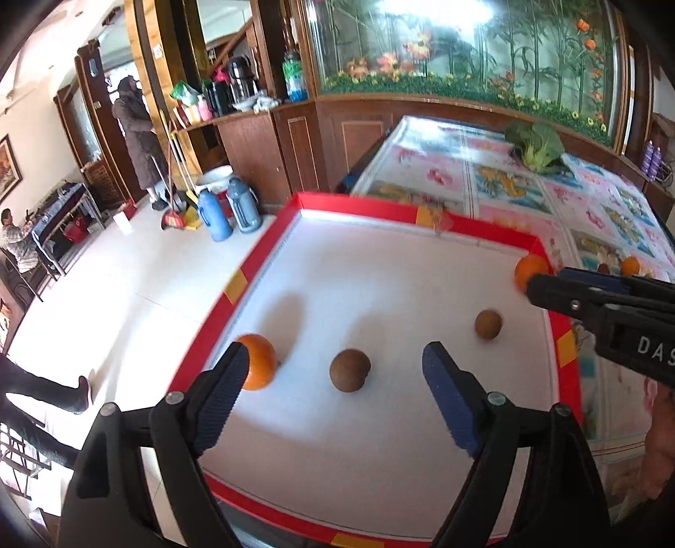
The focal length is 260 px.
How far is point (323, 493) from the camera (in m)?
0.11
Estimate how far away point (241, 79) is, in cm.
122.8
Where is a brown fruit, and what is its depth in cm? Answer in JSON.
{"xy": [350, 368], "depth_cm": 14.4}
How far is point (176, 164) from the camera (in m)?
1.61
